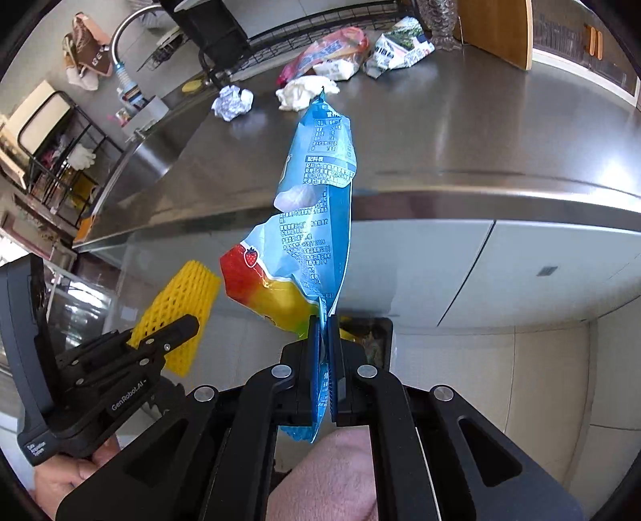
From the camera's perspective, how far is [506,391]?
612mm

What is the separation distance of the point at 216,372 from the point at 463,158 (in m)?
1.24

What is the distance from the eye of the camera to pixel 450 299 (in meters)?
0.46

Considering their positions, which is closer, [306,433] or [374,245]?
[306,433]

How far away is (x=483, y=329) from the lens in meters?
0.74

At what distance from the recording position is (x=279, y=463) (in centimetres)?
77.4

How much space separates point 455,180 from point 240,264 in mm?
156

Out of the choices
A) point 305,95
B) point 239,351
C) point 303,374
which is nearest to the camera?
point 303,374

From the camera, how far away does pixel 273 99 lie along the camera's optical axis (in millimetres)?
312

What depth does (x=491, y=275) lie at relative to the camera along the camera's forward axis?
12.53 inches

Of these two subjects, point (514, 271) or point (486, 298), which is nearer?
point (514, 271)

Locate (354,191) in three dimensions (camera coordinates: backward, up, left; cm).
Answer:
(-18.1, 5.5, -2.6)

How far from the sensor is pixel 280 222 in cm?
11.2

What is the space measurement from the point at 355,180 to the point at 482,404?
0.91 meters

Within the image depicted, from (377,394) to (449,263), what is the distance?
0.30 m

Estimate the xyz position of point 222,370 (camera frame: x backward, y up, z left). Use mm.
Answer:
(-1035, -509, 467)

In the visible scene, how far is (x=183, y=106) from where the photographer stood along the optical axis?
59.1 cm

